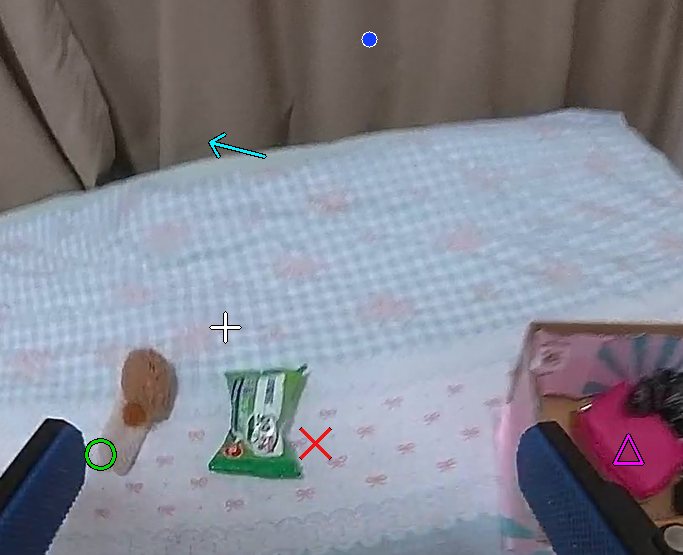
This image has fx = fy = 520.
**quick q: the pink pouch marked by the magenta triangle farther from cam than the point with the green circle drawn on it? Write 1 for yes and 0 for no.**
0

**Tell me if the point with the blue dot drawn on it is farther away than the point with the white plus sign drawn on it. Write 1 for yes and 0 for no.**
1

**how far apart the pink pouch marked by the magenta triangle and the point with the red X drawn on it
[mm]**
In the real scene, the pink pouch marked by the magenta triangle and the point with the red X drawn on it are separated by 264 millimeters, point to point.

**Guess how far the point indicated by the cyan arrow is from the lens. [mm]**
Judging by eye, the point indicated by the cyan arrow is 764 millimeters from the camera.

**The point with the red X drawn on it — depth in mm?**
The camera is separated from the point with the red X drawn on it by 431 millimeters.

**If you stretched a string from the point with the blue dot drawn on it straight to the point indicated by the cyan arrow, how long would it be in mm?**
The distance separating the point with the blue dot drawn on it and the point indicated by the cyan arrow is roughly 291 millimeters.

